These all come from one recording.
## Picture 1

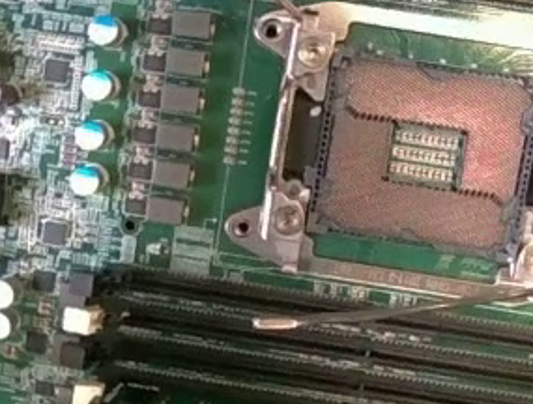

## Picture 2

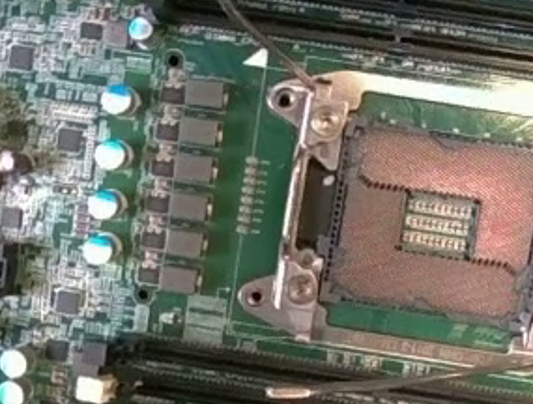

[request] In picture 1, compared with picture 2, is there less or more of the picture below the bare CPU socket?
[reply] more
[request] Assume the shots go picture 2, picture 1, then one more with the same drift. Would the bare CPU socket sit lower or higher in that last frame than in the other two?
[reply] higher
